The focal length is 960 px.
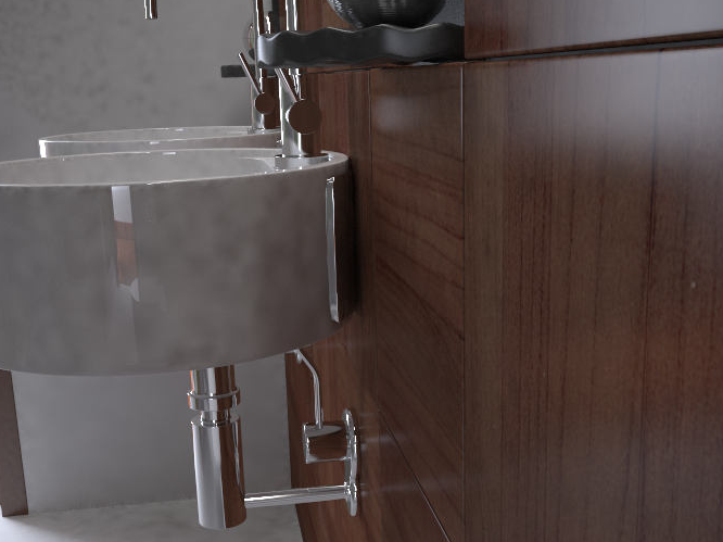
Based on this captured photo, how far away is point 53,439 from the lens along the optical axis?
2153 mm

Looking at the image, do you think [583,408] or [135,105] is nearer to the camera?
[583,408]

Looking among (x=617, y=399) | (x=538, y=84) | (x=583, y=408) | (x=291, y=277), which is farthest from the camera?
(x=291, y=277)

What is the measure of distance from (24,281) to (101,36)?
4.29 feet

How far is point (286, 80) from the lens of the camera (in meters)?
0.96

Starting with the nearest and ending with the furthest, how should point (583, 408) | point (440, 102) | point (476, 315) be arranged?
1. point (583, 408)
2. point (476, 315)
3. point (440, 102)

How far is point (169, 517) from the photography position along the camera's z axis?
214cm

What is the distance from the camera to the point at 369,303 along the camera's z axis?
0.93 metres

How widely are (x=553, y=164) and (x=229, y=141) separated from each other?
3.55 ft

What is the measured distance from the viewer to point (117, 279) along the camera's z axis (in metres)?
0.82

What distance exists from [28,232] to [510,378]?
0.49 metres

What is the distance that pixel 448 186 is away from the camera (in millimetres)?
601

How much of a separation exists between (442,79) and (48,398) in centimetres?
175

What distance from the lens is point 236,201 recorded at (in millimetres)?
835

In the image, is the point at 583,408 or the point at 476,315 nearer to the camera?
the point at 583,408

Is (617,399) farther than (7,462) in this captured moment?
No

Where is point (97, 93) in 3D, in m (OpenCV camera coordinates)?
(-0.55, -0.37, 2.03)

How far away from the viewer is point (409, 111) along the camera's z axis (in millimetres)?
703

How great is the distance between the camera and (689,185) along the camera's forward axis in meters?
0.30

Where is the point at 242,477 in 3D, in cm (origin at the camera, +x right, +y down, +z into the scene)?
(-13, 23, 107)

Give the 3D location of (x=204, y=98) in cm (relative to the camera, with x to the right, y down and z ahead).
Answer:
(-33, -37, 207)

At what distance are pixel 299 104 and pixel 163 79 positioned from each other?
45.9 inches

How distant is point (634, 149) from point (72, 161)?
925 mm
